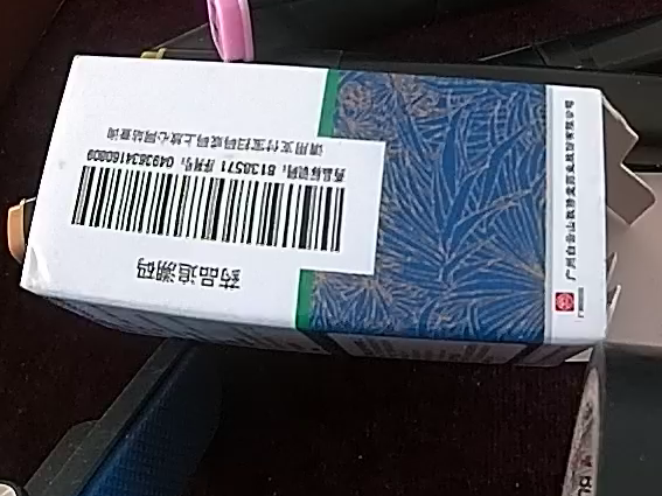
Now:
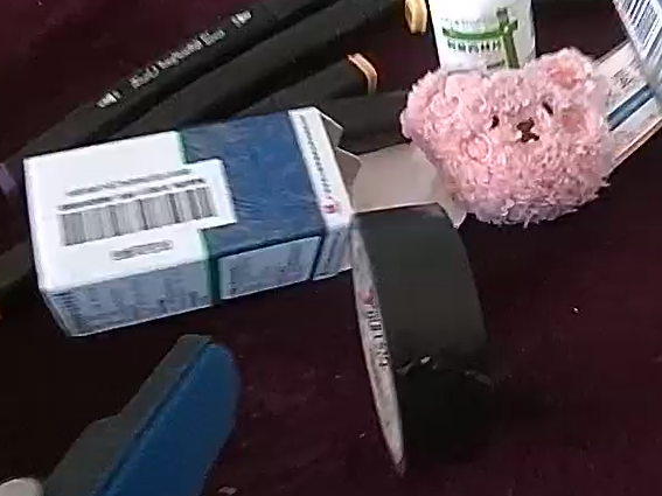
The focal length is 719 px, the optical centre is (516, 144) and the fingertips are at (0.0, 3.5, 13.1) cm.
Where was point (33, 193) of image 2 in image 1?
[64, 114]
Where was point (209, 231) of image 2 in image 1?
[318, 279]
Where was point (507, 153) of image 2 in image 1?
out of view
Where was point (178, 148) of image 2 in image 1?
[320, 103]
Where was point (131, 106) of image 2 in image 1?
out of view
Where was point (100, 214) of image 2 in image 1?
[148, 185]
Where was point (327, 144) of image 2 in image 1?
[599, 163]
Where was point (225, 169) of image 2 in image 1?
[388, 165]
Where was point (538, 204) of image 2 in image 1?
out of view
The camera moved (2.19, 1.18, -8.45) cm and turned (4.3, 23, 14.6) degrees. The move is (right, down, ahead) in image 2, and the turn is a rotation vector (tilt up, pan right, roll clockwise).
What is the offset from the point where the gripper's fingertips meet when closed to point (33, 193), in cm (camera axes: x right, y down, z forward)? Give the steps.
Match in image 1: (64, 114)
Lens distortion: large, but it has little effect on this depth
With the camera's turn undone = (64, 114) rotated by (-4.3, -23, -14.6) degrees = (-499, 387)
Disparity in x = -499 - 33 = -532 px
Pixels from centre = -499 - 516 = -1015 px
Depth = (focal length * move right - pixels from centre * move ahead) / disparity = (719 * 2.19 - (-1015) * (-8.45)) / (-532) = (1574.61 - 8576.75) / (-532) = -7002.14 / (-532) = 13.2 cm
Right of the camera: about -10.6 cm
Down from the camera: about 1.1 cm
Offset = (right, down, depth) - fingertips = (-10.6, 1.1, 13.2) - (0.0, 3.5, 13.1) = (-10.6, -2.4, 0.1) cm
Between the fingers? no
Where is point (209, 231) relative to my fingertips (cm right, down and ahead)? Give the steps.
Match in image 1: (318, 279)
Lens distortion: large, but it has little effect on this depth
With the camera's turn undone = (318, 279) rotated by (-4.3, -23, -14.6) degrees = (5, 472)
Disparity in y = 472 - 231 = 241 px
Pixels from centre = 472 - 144 = 328 px
Depth = (focal length * move down - pixels from centre * move ahead) / disparity = (719 * 1.18 - 328 * (-8.45)) / 241 = (848.42 - (-2771.6)) / 241 = 3620.02 / 241 = 15.0 cm
Right of the camera: about -6.9 cm
Down from the camera: about 2.0 cm
Offset = (right, down, depth) - fingertips = (-6.9, 2.0, 15.0) - (0.0, 3.5, 13.1) = (-6.9, -1.5, 1.9) cm
Between the fingers? no
